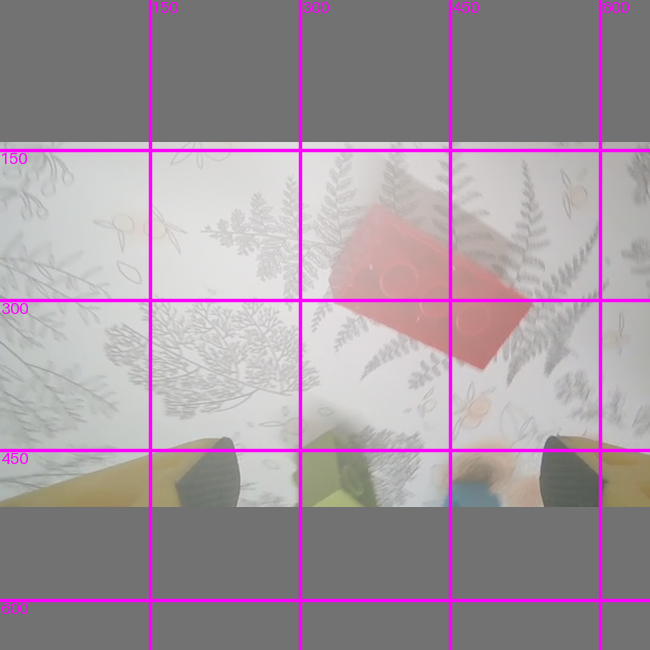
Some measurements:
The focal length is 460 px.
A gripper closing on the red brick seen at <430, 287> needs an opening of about 3.3 cm.
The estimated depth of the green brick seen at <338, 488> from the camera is 16.8 cm.
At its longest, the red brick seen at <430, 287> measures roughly 6.6 cm.
